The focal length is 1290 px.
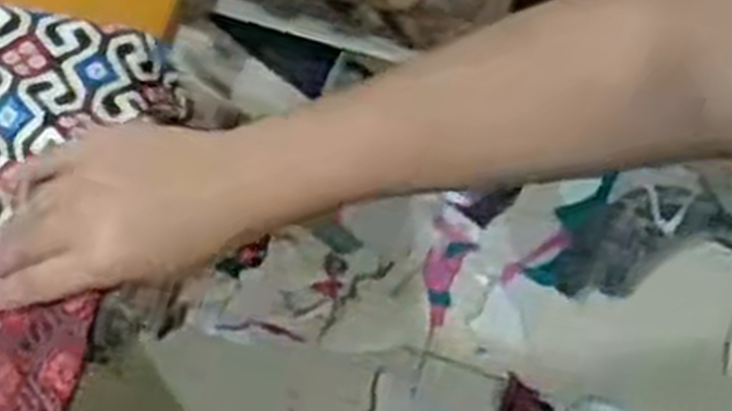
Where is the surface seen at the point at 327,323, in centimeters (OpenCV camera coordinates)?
(-4.2, 12.5, 136.8)

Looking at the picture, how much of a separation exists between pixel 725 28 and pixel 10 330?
0.326m

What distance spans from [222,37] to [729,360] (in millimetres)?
625

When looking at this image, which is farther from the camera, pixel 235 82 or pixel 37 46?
pixel 235 82

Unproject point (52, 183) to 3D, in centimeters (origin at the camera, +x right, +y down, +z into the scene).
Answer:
(-14.3, -1.0, 57.8)

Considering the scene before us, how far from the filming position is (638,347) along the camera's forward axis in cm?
139.7

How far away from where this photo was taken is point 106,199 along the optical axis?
0.533 m

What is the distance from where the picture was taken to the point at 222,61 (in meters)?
1.414

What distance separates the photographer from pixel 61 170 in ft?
1.912

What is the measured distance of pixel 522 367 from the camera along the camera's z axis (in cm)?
139.5

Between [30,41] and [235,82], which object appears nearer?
[30,41]

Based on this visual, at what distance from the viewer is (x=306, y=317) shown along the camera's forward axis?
1.363 m

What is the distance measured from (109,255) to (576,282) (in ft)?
2.981

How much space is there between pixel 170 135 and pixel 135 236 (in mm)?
51

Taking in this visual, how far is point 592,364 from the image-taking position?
1.403 meters

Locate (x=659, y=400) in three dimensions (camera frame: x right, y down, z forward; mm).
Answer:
(304, 206, 1408)

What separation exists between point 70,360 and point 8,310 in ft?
0.155

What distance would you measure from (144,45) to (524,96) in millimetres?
261

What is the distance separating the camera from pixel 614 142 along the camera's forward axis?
1.590 feet

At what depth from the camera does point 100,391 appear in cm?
129.6
